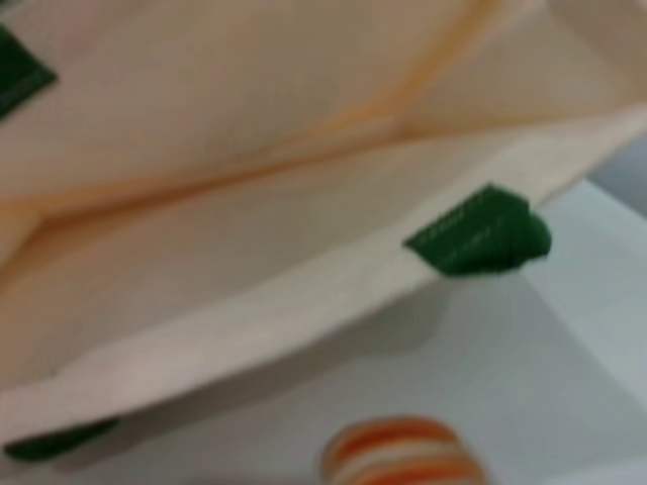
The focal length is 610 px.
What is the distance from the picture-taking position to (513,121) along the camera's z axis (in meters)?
0.297
